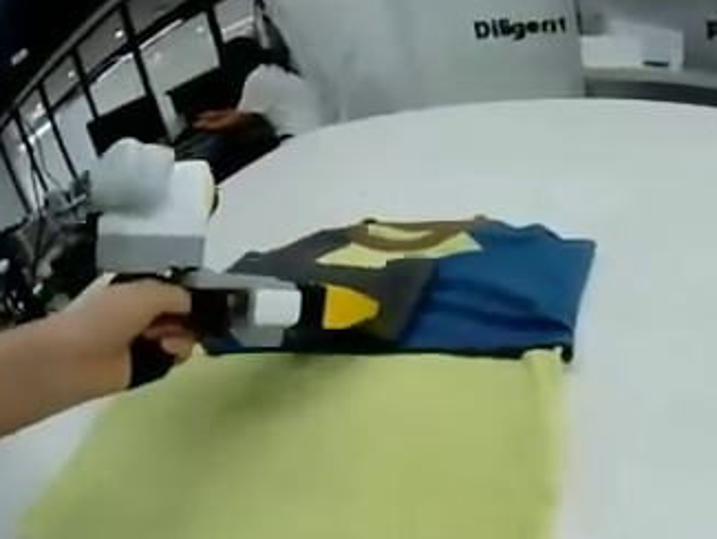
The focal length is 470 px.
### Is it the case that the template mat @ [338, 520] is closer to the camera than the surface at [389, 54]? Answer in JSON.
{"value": true}

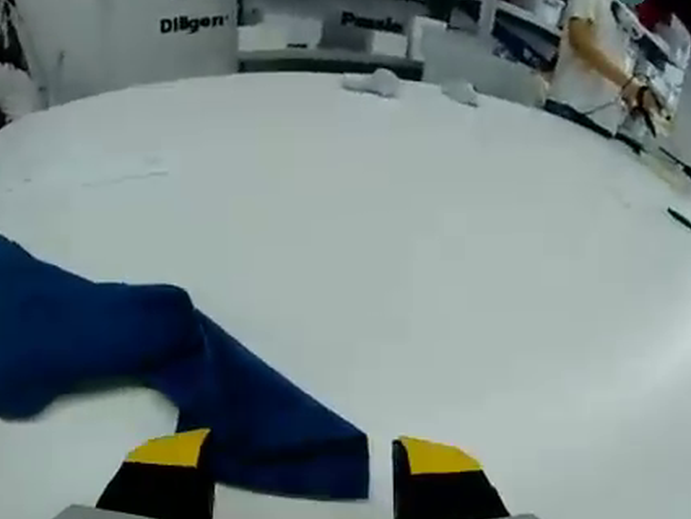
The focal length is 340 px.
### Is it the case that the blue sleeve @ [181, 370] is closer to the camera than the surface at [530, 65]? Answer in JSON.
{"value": true}

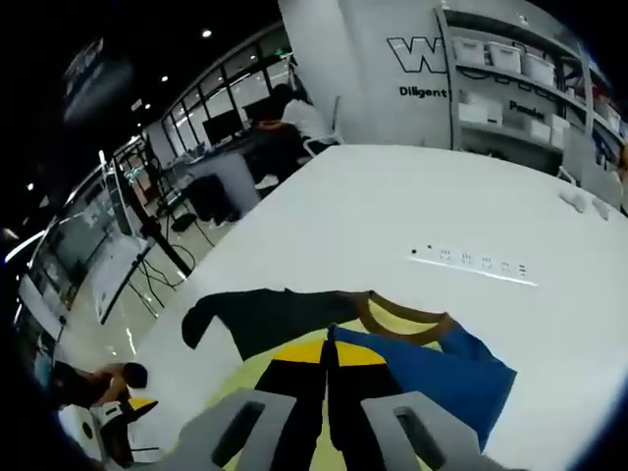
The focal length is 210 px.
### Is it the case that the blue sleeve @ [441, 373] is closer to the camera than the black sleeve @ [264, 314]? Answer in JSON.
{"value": true}

